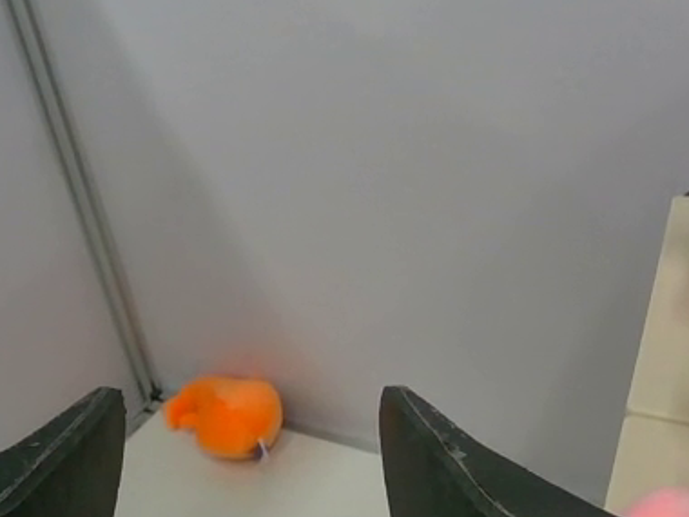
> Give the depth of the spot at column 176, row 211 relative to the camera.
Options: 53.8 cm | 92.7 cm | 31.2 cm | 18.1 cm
92.7 cm
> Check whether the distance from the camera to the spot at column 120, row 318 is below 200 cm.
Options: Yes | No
Yes
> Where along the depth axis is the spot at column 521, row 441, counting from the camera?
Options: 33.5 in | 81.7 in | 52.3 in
33.5 in
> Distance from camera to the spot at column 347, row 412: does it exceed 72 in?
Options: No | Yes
No
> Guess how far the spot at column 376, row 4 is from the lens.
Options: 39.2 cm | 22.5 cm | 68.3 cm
68.3 cm
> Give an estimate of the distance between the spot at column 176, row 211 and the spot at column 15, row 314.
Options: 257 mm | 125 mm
257 mm
